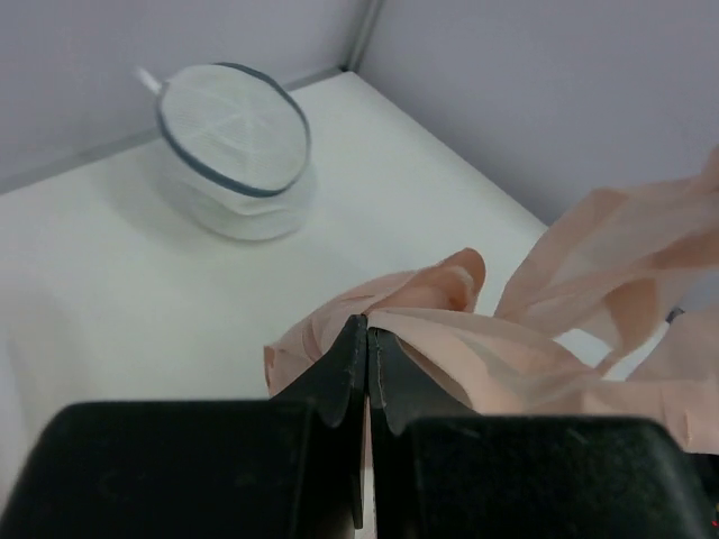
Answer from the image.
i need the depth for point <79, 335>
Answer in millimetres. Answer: 385 mm.
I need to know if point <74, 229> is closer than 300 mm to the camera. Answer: No.
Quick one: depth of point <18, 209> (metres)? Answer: 0.433 m.
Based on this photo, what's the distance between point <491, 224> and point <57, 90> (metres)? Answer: 0.576 m.
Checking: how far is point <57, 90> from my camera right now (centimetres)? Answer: 44.2 cm.
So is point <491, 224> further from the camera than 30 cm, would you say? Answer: Yes.
